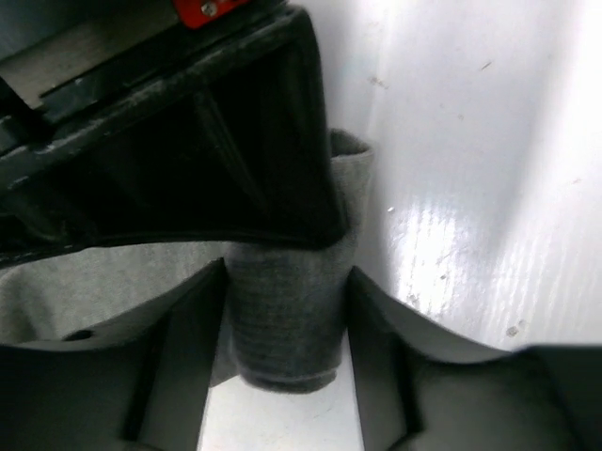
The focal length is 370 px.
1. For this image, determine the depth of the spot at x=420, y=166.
5.7 in
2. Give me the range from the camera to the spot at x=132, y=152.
2.9 in
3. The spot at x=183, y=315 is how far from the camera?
3.8 in
